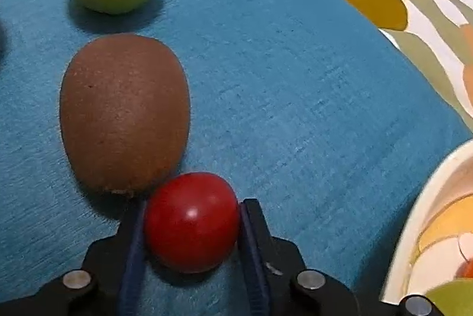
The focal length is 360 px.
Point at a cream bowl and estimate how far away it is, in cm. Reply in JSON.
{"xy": [449, 184], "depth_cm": 12.0}
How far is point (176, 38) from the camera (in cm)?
17.9
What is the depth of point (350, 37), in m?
0.201
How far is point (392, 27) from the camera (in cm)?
49.1
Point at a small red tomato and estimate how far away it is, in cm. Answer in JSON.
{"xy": [192, 222], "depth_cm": 10.4}
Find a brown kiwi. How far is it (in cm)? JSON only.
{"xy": [123, 111], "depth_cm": 11.5}
